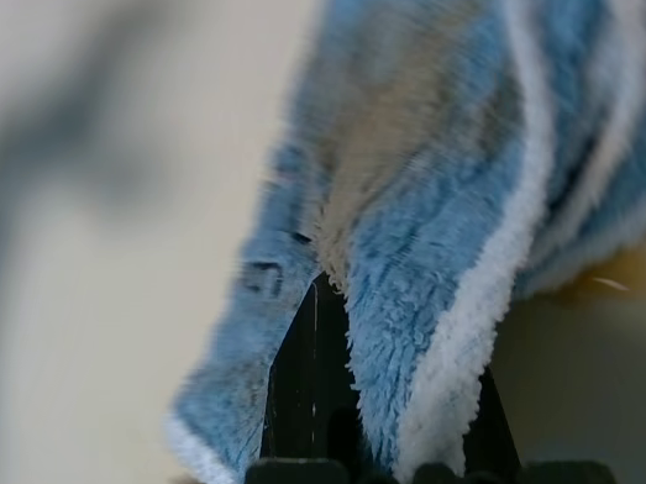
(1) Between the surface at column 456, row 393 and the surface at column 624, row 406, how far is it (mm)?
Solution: Roughly 68 mm in a straight line.
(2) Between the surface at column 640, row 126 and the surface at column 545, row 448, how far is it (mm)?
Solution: Roughly 84 mm in a straight line.
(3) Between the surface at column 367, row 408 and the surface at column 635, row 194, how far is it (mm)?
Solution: Roughly 81 mm in a straight line.
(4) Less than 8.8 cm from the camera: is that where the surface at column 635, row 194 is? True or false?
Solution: False
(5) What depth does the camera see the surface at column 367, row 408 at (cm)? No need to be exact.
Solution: The surface at column 367, row 408 sits about 8 cm away.
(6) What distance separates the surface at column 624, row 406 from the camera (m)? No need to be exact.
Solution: 0.12 m, roughly.
